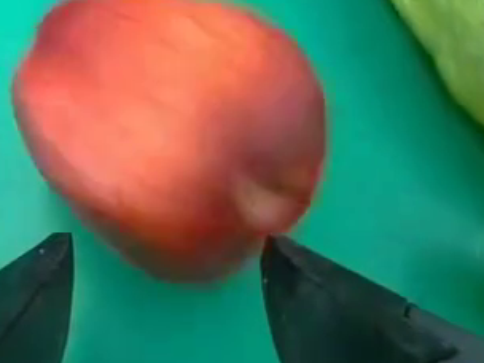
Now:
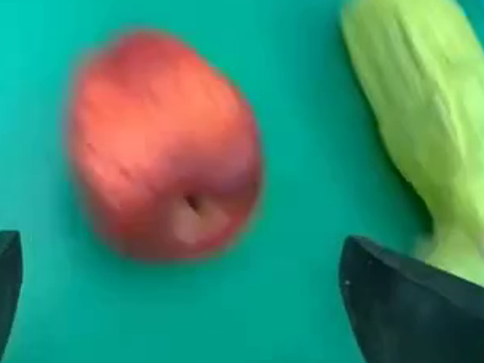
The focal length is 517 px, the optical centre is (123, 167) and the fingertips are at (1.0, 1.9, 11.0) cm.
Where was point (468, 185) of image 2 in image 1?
out of view
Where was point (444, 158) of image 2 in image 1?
out of view
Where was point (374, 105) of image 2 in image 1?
[425, 38]
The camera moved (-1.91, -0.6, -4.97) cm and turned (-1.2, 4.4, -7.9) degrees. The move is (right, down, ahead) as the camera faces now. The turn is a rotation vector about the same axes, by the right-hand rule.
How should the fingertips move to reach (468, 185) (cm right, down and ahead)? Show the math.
In image 1: out of view, so can't triangulate
Estimated depth ~ 18.8 cm
Right of the camera ~ 12.7 cm
Down from the camera ~ 0.7 cm
Offset = (right, down, depth) - fingertips = (12.7, 0.7, 18.8) - (1.0, 1.9, 11.0) = (11.7, -1.2, 7.8) cm
Between the fingers? no
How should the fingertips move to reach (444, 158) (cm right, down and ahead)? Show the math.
In image 1: out of view, so can't triangulate
Estimated depth ~ 19.0 cm
Right of the camera = (x - centre x) * depth / focal length = (444 - 123) * 19.0 / 517 = 11.8 cm
Down from the camera = (y - centre y) * depth / focal length = (158 - 167) * 19.0 / 517 = -0.3 cm
Offset = (right, down, depth) - fingertips = (11.8, -0.3, 19.0) - (1.0, 1.9, 11.0) = (10.8, -2.2, 8.0) cm
Between the fingers? no
